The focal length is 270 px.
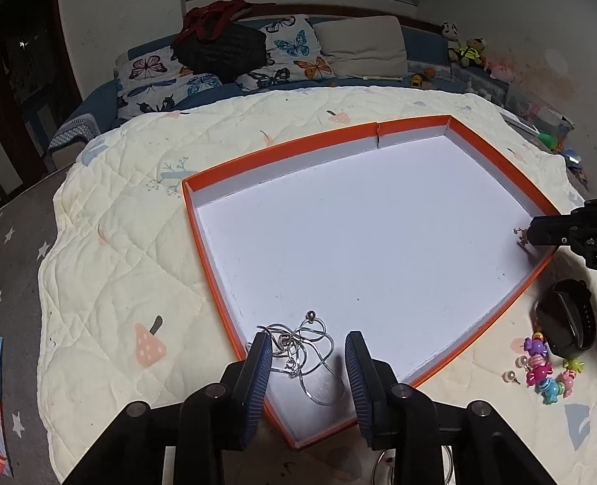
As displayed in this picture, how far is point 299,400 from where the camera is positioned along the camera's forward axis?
0.410 feet

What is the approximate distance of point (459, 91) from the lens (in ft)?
4.359

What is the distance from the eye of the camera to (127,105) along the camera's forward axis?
1.061 m

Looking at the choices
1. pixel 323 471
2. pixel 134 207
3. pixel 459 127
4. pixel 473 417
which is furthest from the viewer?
pixel 459 127

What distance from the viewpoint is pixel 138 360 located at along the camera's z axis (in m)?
0.133

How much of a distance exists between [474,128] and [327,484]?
455 mm

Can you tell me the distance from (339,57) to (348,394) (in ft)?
5.686

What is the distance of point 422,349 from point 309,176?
0.160 meters

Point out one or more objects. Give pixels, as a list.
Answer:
- black watch [568, 319]
- orange-rimmed tray [202, 244]
- silver necklace [303, 350]

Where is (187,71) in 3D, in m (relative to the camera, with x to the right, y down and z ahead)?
(-0.603, -0.947, 1.176)

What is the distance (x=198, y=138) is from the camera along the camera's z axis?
267 millimetres

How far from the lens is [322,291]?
0.163 metres

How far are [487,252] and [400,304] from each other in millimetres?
95

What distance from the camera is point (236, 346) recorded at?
0.118 metres

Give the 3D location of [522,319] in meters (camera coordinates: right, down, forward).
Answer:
(0.165, 0.052, 0.143)

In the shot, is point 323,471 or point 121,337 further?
point 121,337

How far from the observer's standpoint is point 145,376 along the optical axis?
0.420 feet

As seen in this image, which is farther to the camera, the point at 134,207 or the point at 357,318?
the point at 134,207
